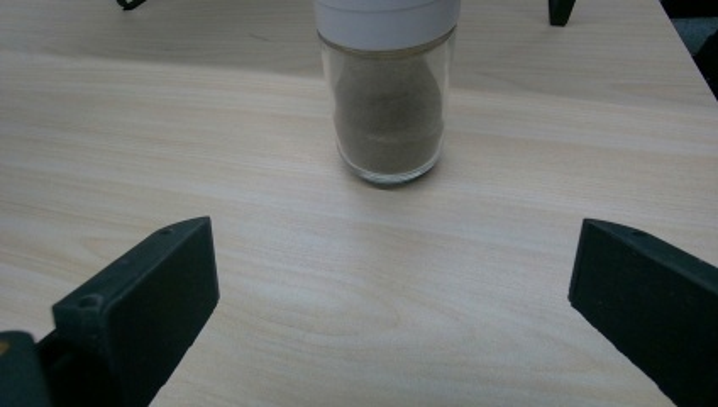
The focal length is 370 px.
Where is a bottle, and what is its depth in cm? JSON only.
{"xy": [385, 38], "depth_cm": 13.4}
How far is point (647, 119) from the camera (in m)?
0.22
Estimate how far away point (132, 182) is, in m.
0.22
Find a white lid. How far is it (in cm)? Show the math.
Pixel: (363, 24)
Endpoints: (317, 25), (454, 25)
Span in pixels = 454 - 317 = 137 px
Actual span ≈ 5.3 cm
Distance from the camera = focal length * actual span / span in pixels = 370 * 5.3 / 137 = 14.3 cm
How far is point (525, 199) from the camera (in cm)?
18.7
